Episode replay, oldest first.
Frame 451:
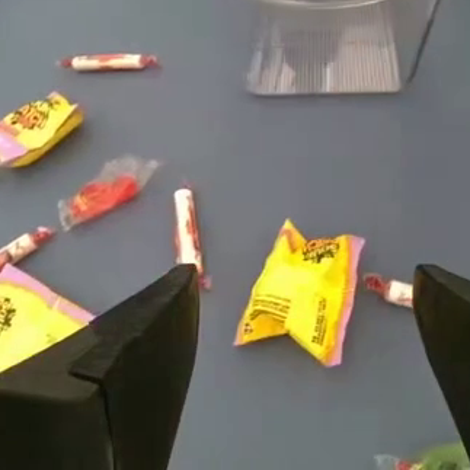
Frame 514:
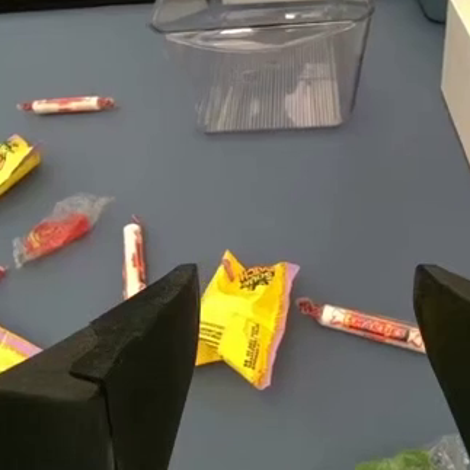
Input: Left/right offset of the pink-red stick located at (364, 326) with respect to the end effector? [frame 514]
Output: Looks like 45 mm to the right.
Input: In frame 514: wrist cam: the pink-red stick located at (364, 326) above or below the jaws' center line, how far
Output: Just 96 mm down.
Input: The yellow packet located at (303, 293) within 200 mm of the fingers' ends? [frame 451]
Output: Yes.
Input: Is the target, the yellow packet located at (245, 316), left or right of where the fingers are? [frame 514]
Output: The yellow packet located at (245, 316)? left.
